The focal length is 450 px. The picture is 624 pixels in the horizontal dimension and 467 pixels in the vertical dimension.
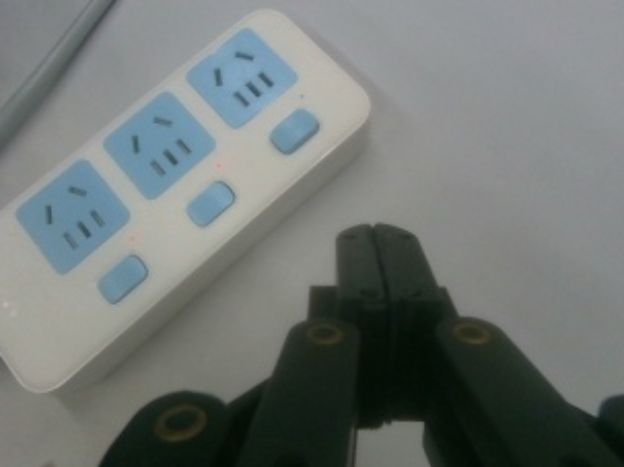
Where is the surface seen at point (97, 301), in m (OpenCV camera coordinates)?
(-0.077, 0.025, 0.166)

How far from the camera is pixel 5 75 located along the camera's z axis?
0.224 metres

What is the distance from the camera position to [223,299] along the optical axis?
7.50 inches

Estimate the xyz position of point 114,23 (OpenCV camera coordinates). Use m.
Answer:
(-0.098, -0.104, 0.225)

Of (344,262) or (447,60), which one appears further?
(447,60)

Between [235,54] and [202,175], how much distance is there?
53mm

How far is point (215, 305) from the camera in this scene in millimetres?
190

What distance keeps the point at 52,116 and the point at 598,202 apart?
25.2 cm

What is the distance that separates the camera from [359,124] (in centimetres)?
17.2

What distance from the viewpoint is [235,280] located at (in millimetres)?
192

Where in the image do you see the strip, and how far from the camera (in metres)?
[159,190], 0.172 metres

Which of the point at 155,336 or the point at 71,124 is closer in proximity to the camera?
the point at 155,336

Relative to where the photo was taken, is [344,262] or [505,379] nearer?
[505,379]

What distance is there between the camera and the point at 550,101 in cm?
19.7

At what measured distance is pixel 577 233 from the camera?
0.604 ft

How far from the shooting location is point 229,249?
175 mm

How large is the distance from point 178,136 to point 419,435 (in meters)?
0.149

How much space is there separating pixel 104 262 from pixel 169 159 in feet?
0.149
